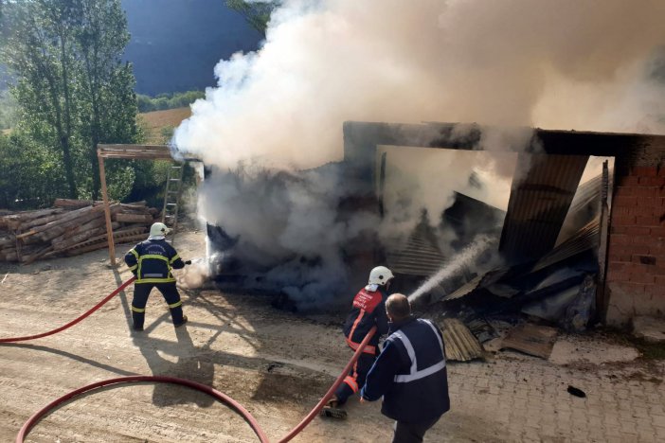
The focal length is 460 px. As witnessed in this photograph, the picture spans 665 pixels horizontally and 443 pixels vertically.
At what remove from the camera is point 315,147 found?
314 inches

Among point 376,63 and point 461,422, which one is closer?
point 461,422

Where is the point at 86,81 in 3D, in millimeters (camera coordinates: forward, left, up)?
(16484, 8844, 5027)

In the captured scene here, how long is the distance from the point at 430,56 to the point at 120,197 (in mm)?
12659

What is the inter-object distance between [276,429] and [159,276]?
3.18 metres

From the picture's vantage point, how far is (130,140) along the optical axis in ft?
57.6

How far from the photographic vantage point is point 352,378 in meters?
4.68

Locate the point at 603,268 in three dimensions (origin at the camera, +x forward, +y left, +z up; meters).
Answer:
(6.19, -3.67, -0.63)

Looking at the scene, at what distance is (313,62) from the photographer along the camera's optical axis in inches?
336

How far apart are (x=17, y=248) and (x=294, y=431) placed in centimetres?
994

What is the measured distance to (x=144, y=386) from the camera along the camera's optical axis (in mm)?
5242

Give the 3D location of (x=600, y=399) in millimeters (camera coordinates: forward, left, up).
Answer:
(4734, -2765, -1845)

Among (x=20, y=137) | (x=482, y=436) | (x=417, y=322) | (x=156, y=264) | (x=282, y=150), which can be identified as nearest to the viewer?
(x=417, y=322)

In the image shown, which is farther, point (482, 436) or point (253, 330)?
point (253, 330)

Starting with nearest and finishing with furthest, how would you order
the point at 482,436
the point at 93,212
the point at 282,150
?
the point at 482,436
the point at 282,150
the point at 93,212

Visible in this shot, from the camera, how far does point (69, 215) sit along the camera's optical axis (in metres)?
11.8

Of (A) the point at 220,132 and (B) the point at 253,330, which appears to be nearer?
(B) the point at 253,330

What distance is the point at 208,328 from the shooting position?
6879mm

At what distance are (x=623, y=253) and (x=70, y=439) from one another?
22.3 ft

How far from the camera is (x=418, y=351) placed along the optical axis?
317cm

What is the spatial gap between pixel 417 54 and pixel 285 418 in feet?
20.7

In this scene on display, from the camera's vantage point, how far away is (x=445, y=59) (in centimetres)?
782

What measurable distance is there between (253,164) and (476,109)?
13.0 ft
